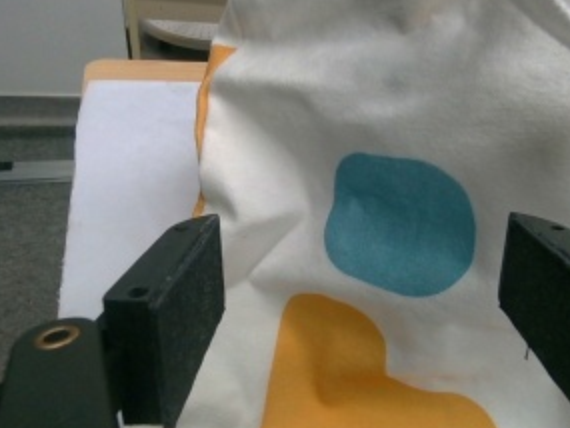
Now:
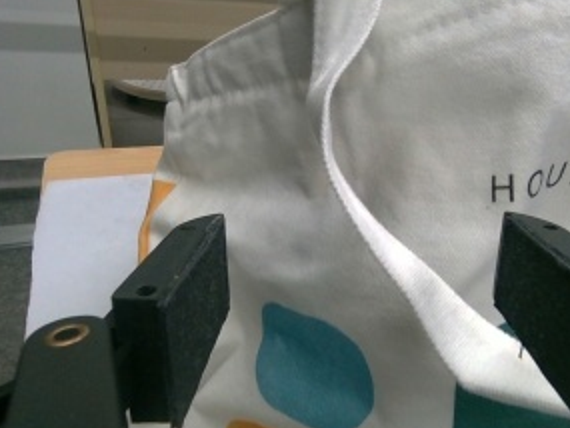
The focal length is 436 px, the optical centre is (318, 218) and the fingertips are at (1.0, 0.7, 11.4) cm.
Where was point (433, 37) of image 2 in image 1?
out of view
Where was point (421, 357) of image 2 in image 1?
[549, 187]
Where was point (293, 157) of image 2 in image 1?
out of view
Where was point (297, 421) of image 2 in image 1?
[374, 286]
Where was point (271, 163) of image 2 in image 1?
out of view
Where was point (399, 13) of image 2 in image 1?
out of view
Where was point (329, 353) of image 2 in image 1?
[420, 205]
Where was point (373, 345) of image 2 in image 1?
[485, 179]
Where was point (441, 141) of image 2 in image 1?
out of view
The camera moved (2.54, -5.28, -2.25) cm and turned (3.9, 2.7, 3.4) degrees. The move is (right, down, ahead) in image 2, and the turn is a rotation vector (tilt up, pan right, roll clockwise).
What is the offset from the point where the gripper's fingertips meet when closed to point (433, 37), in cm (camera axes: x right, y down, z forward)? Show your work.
Same point in image 1: out of view, so can't triangulate
Depth by eye ≈ 14.2 cm
Right of the camera = (x − centre x) × depth ÷ focal length = (433 − 318) × 14.2 ÷ 436 = 3.7 cm
Down from the camera = (y − centre y) × depth ÷ focal length = (37 − 218) × 14.2 ÷ 436 = -5.9 cm
From the fingertips = (right, down, depth) − fingertips = (3.7, -5.9, 14.2) − (1.0, 0.7, 11.4) = (2.7, -6.6, 2.8) cm
Between the fingers? no
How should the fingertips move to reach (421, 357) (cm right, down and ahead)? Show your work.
Same point in image 1: (549, 187)
Lens distortion: small
Without the rotation = (549, 187) rotated by (-3.9, -2.7, -3.4) degrees = (521, 204)
Shift in y = 204 − 357 = -153 px
Pixels from centre = 204 − 218 = -14 px
Depth = (focal length × move down − pixels from centre × move ahead) ÷ shift = (436 × (-5.28) − (-14) × (-2.25)) ÷ (-153) = (-2302.08 − 31.5) ÷ (-153) = -2333.58 ÷ (-153) = 15.3 cm
Right of the camera = (x − centre x) × depth ÷ focal length = (421 − 318) × 15.3 ÷ 436 = 3.6 cm
Down from the camera = (y − centre y) × depth ÷ focal length = (357 − 218) × 15.3 ÷ 436 = 4.9 cm
From the fingertips = (right, down, depth) − fingertips = (3.6, 4.9, 15.3) − (1.0, 0.7, 11.4) = (2.6, 4.2, 3.9) cm
Between the fingers? no
